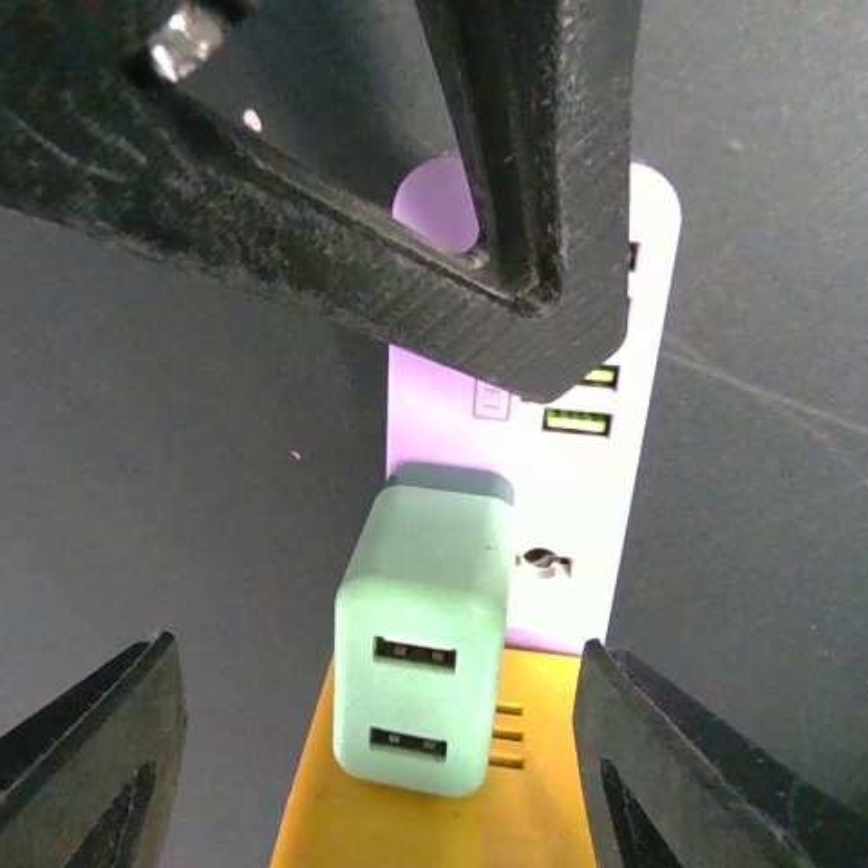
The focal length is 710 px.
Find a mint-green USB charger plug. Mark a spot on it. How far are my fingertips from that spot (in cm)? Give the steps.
Where the fingertips would meet: at (380, 684), depth ≈ 9.6 cm
Mint-green USB charger plug: at (420, 604), depth ≈ 10.2 cm
Ahead = object depth - fingertip depth = 10.2 - 9.6 = 0.6 cm
Right of the fingertips ≈ 0.6 cm
Down from the fingertips ≈ -0.9 cm
Distance = sqrt(ahead^2 + right^2 + down^2) = sqrt(0.6^2 + 0.6^2 + (-0.9)^2) = 1.2 cm
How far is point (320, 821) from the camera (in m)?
0.113
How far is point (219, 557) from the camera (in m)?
0.202
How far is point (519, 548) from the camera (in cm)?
14.5
